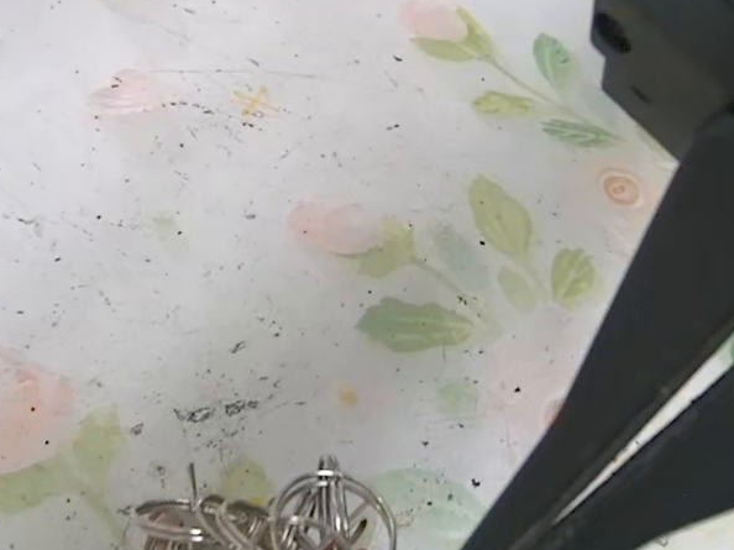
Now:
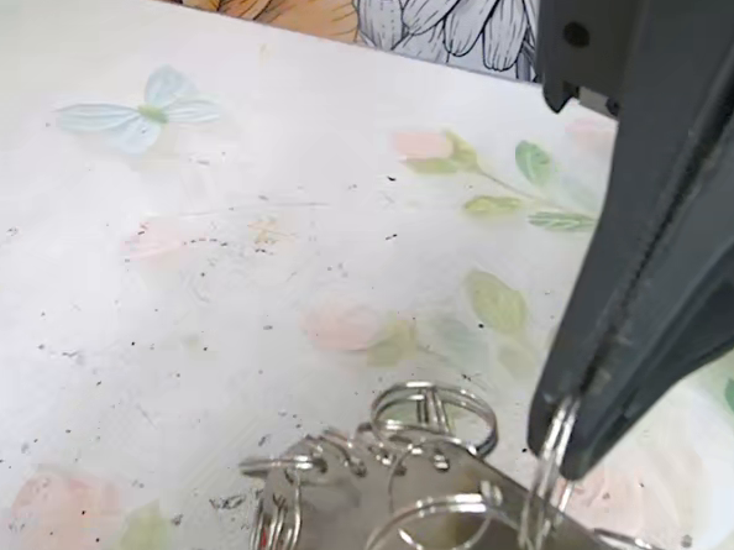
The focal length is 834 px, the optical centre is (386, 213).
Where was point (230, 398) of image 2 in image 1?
[203, 294]
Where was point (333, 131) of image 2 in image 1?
out of view
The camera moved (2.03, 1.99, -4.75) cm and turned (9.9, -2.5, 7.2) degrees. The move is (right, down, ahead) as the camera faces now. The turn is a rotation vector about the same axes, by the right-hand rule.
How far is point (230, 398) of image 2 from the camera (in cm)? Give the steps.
Same point in image 1: (203, 294)
Lens distortion: small, but non-square pixels can throw off triangulation
Depth: about 39.9 cm
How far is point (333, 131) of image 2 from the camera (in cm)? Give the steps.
Same point in image 1: out of view, so can't triangulate
Depth: about 59.6 cm
